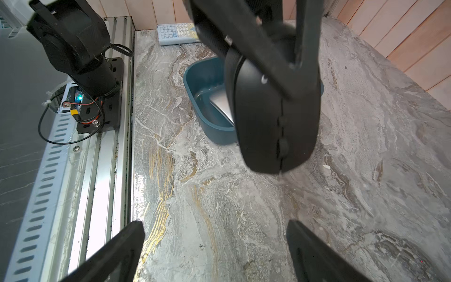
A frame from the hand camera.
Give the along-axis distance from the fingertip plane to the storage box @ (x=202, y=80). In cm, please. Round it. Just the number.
29
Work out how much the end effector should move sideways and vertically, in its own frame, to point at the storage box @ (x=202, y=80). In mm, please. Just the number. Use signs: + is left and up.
(+32, +41)
